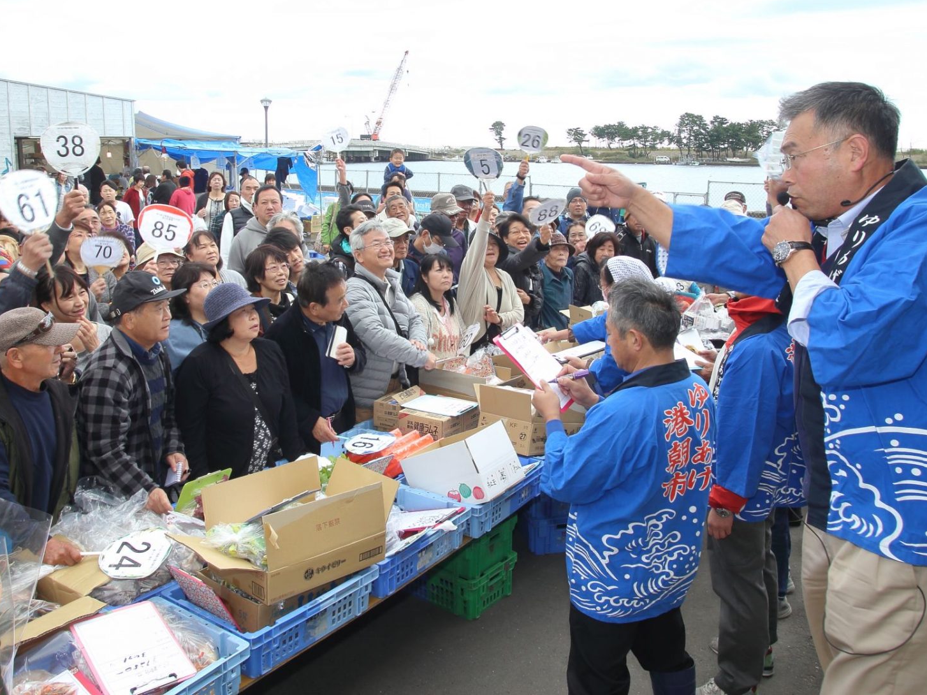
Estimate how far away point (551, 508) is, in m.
4.457
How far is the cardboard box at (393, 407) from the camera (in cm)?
433.6
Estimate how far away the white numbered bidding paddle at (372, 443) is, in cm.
387.1
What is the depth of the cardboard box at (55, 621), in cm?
225.0
